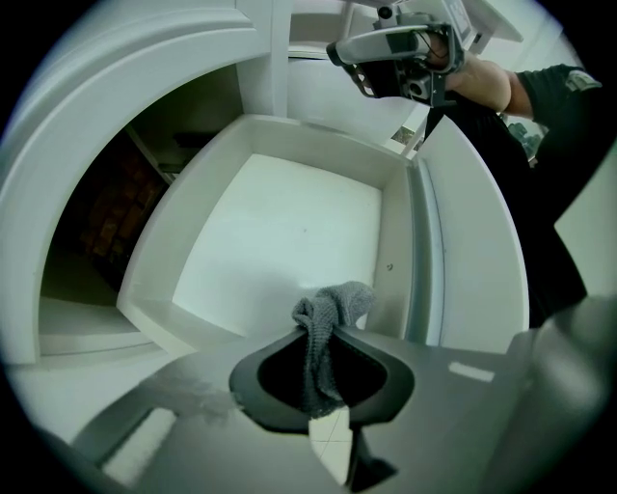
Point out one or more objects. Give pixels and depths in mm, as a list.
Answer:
- cloth (332, 307): 102 mm

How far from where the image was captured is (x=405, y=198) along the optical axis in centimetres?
13.2

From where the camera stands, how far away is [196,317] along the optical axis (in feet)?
0.40

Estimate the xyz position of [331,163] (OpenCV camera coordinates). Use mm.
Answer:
(27, -121, 184)

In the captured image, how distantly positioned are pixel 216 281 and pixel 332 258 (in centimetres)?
13.0

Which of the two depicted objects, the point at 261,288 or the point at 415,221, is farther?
the point at 261,288

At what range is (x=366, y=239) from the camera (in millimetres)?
171

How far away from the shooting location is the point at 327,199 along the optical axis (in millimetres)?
183

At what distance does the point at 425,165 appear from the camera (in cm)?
12.8

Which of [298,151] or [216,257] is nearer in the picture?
[216,257]

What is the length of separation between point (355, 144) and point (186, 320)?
0.27m

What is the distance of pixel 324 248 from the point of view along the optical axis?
16.2 centimetres

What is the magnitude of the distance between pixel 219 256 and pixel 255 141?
170 millimetres

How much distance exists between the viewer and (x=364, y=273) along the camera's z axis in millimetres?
157

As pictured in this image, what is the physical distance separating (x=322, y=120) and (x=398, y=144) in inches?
24.03

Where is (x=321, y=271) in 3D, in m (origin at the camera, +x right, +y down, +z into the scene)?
(0.010, 0.023, 0.153)

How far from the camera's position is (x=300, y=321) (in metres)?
0.10
